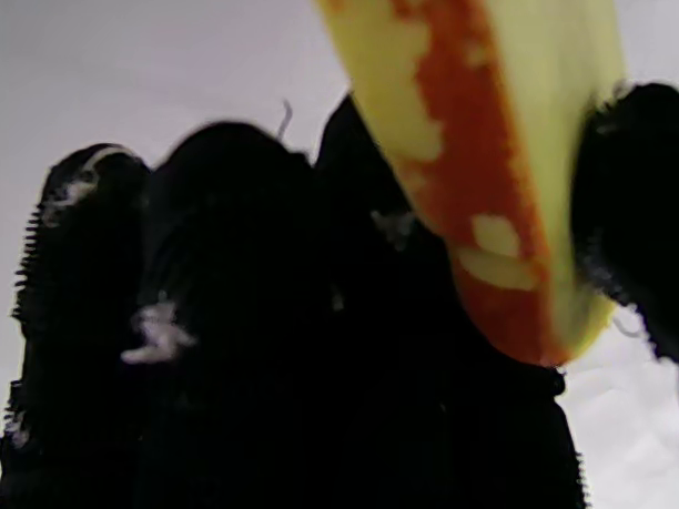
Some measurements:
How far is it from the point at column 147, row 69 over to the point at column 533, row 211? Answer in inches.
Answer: 22.1
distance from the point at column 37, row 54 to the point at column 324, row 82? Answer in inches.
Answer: 10.9
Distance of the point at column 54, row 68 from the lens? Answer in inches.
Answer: 22.5
